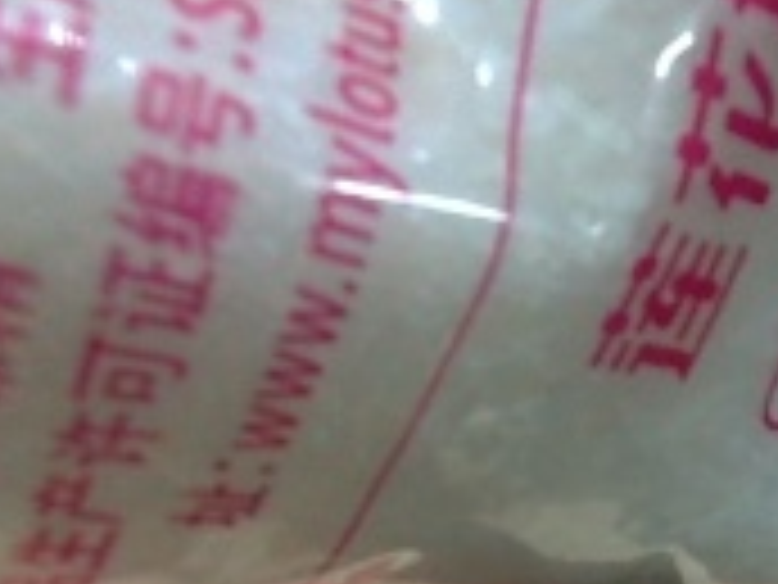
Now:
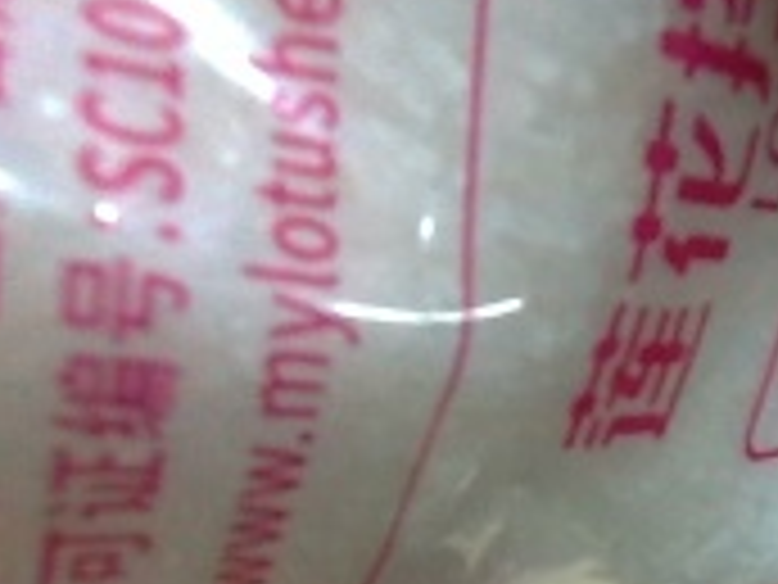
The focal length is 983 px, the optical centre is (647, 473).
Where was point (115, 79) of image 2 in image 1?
out of view
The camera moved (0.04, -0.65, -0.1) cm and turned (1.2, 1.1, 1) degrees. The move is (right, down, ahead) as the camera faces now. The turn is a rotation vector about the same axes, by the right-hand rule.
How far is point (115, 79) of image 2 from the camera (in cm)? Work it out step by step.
In image 1: out of view, so can't triangulate
Depth ≈ 4.1 cm
